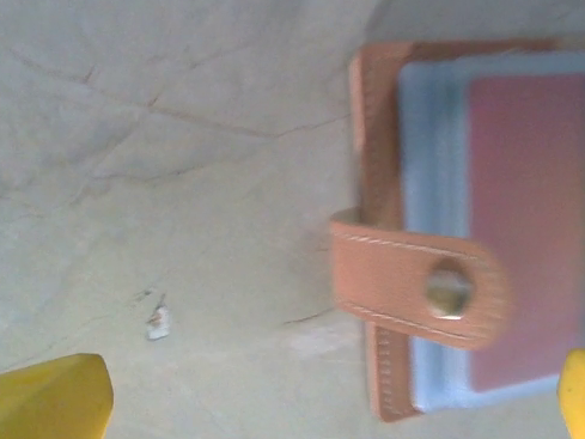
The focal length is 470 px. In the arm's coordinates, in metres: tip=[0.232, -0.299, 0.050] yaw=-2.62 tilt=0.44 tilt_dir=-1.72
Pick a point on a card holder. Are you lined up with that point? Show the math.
Card holder: at (385, 262)
Going straight down, the gripper lands at: (295, 316)
Gap right in the picture: about 0.013 m
Gap up in the picture: about 0.021 m
Picture right, in the arm's axes = (cos(yaw), sin(yaw)) = (cos(-2.62), sin(-2.62)) = (-0.867, -0.498)
Picture up, in the arm's axes = (-sin(yaw), cos(yaw)) = (0.498, -0.867)
Move = gap right * picture right + gap up * picture up = 0.013 * (-0.867, -0.498) + 0.021 * (0.498, -0.867) = (-0.001, -0.025) m
Goal = tip + move = (0.232, -0.299) + (-0.001, -0.025) = (0.231, -0.324) m
Length of the move = sqrt((-0.001)^2 + (-0.025)^2) = 0.025 m
Lined up (within 0.02 m)? 0.025 >= 0.02, so no
